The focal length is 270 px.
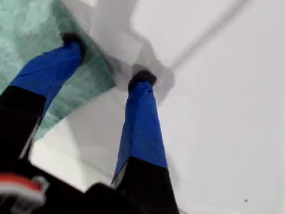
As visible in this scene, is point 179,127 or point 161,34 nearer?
point 161,34

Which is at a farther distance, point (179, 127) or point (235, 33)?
point (179, 127)

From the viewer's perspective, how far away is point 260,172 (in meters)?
0.203

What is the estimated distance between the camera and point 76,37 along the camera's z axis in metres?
0.178

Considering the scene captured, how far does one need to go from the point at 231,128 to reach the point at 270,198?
0.074 m

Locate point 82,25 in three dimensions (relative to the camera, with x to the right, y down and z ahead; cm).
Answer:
(-3.9, -5.2, 17.4)

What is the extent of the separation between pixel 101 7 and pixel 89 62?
0.134 ft

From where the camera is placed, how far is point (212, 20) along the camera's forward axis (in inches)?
5.92

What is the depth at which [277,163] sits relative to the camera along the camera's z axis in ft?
0.637

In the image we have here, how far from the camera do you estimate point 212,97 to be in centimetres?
17.7

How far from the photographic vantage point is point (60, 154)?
277 mm

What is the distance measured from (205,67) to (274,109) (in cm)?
4.9

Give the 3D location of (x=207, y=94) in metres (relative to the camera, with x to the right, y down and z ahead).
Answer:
(0.042, -0.008, 0.177)

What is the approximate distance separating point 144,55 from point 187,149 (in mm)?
81

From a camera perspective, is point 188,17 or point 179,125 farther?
point 179,125

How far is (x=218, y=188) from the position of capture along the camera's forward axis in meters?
0.228

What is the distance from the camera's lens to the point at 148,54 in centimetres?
17.2

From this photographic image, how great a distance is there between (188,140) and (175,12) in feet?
0.306

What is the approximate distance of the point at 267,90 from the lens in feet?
0.541

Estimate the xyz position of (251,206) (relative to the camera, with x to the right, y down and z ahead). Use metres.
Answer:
(0.089, 0.081, 0.229)

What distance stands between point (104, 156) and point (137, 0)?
155mm
